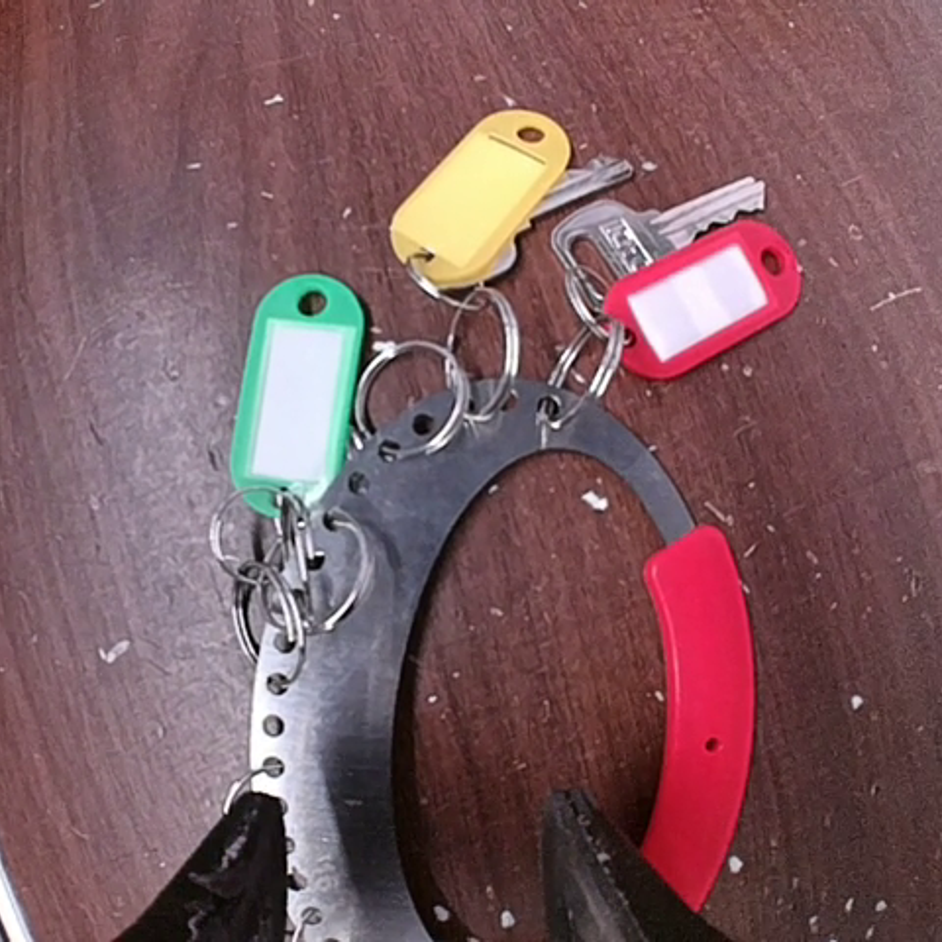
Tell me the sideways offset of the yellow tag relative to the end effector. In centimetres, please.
right 1.1 centimeters

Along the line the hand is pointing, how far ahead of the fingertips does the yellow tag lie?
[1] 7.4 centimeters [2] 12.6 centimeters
1

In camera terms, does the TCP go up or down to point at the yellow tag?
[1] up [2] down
1

